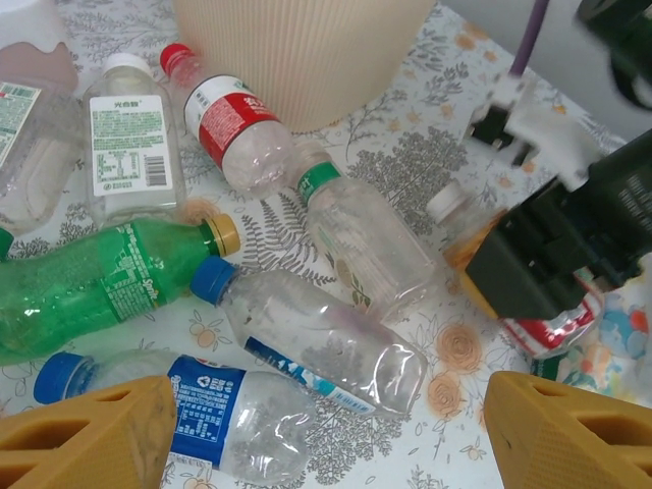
<question>Tell me the distance between the camera and the spot at <209, 21>. [cm] Format: JSON</question>
<answer>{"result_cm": 33.4}</answer>
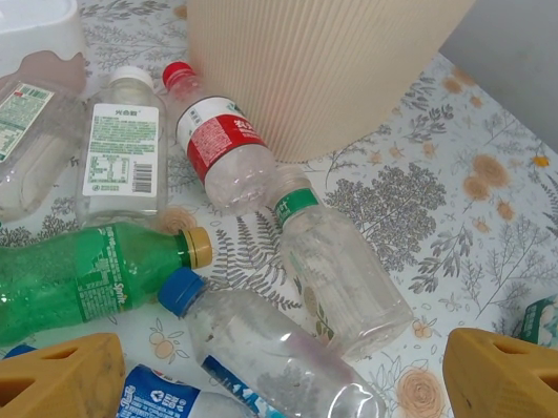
<question>Tell me the distance between the camera and the spot at <205, 25>. [cm] Format: JSON</question>
<answer>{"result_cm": 36.4}</answer>
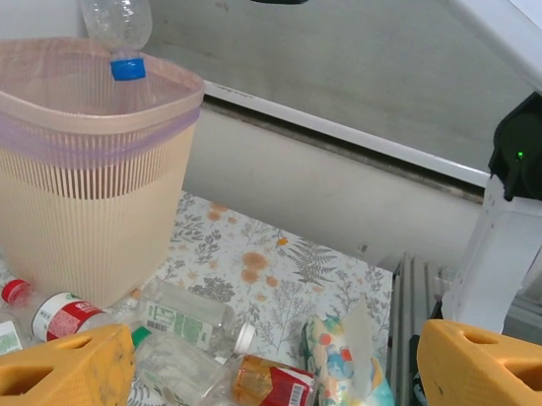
<question>Tell me the distance between the camera and the spot at <458, 259>. [cm] Format: JSON</question>
<answer>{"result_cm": 85.9}</answer>
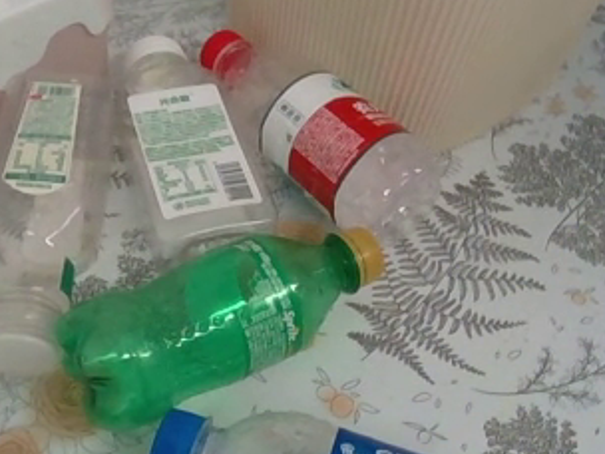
<question>Tell me the distance between the camera and the spot at <52, 379>. [cm] Format: JSON</question>
<answer>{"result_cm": 36.7}</answer>
